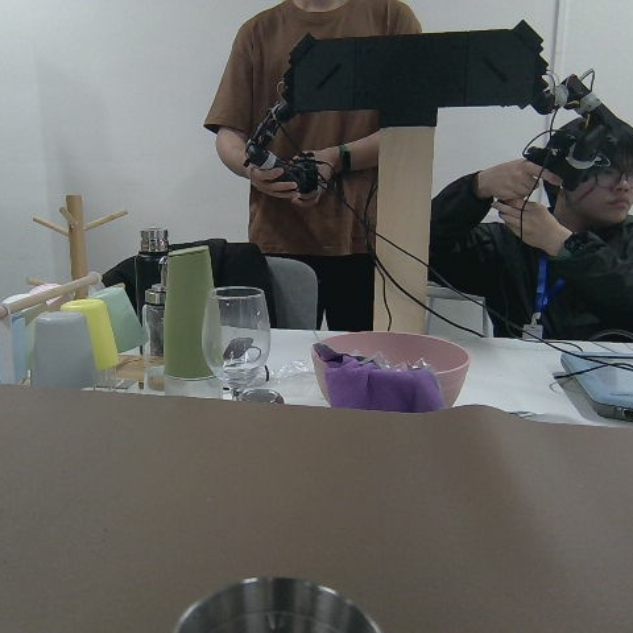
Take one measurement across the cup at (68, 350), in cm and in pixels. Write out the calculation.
Physical span: about 6.3 cm
Opposite edges: (34, 350), (91, 350)
Span in pixels = 91 - 34 = 57 px
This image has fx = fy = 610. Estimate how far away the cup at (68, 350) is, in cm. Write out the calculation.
Depth = focal length * physical span / span in pixels = 610 * 6.3 / 57 = 67.4 cm
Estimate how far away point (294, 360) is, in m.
1.072
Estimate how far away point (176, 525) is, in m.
0.388
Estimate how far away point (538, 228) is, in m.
1.246
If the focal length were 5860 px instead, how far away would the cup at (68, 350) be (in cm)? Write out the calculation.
Depth = focal length * physical span / span in pixels = 5860 * 6.3 / 57 = 647.7 cm
